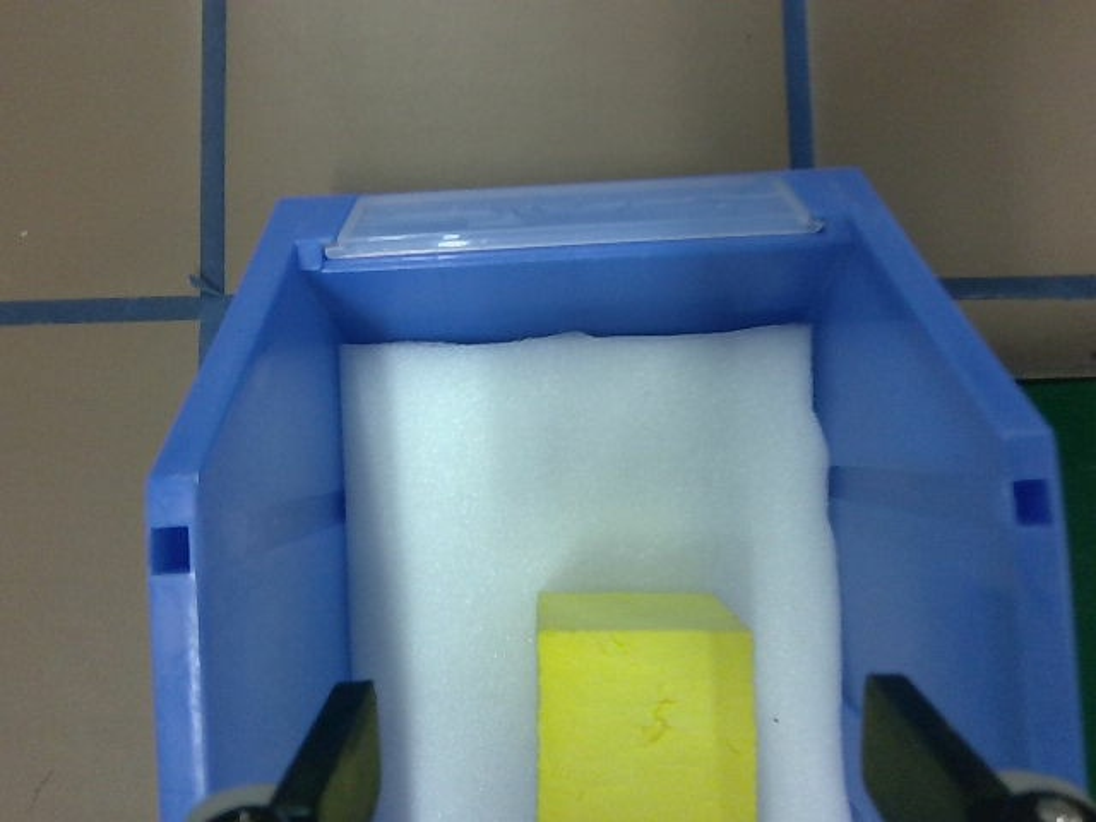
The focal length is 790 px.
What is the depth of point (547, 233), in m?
0.246
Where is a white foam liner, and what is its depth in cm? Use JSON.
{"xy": [567, 464], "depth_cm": 27.8}
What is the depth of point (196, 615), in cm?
17.2
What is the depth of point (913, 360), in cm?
21.2
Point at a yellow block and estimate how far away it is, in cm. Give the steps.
Position in the image: (646, 702)
Edges: (540, 708), (754, 708)
Span in the image = 754 - 540 = 214 px
Real span: about 5.8 cm
Distance = focal length * real span / span in the image = 790 * 5.8 / 214 = 21.4 cm
